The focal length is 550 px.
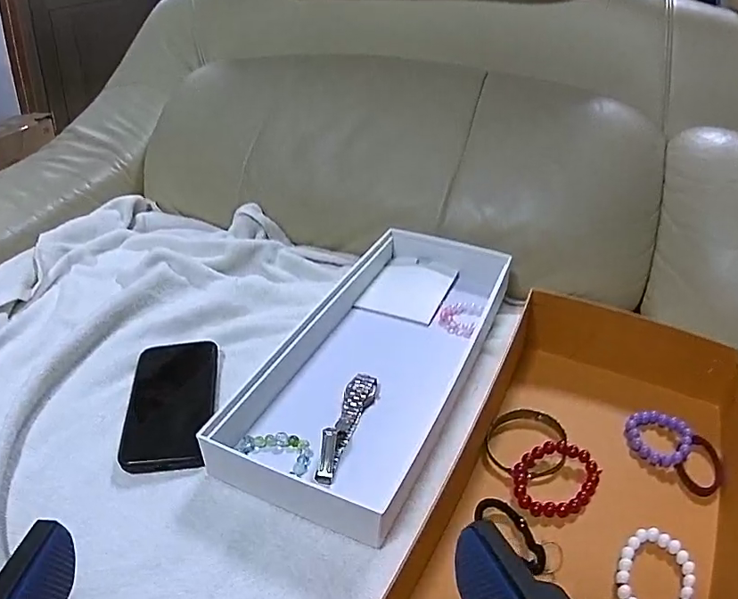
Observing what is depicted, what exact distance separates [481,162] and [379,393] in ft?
1.030

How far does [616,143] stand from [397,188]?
27.1 cm

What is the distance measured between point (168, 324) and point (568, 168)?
461 millimetres

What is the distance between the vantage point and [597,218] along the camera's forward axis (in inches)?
22.27

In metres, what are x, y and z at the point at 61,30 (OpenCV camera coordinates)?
(-1.481, -1.471, 2.276)

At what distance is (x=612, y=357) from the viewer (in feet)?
1.467

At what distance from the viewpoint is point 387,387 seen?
43.9cm

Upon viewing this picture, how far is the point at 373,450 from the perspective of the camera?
0.381 metres

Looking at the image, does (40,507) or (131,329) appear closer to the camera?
(40,507)

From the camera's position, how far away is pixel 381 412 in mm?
414

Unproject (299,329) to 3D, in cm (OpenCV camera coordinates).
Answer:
(-5.7, 2.4, 44.6)

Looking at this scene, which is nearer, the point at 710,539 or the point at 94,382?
the point at 710,539

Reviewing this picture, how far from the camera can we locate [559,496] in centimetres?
34.5

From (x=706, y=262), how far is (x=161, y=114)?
790mm

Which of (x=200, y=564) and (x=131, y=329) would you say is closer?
(x=200, y=564)

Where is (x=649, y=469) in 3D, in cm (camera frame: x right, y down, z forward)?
(21.6, 11.5, 35.9)

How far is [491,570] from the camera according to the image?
0.097m

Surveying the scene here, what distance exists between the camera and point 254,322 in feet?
1.711

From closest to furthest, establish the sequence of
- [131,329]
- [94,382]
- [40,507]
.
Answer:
[40,507] → [94,382] → [131,329]

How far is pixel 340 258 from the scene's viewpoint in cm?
64.0

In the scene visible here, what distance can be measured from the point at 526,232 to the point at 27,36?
2.632 meters

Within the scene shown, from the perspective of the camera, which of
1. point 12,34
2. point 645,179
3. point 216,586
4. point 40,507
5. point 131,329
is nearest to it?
point 216,586

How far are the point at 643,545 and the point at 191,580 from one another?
30.0 centimetres
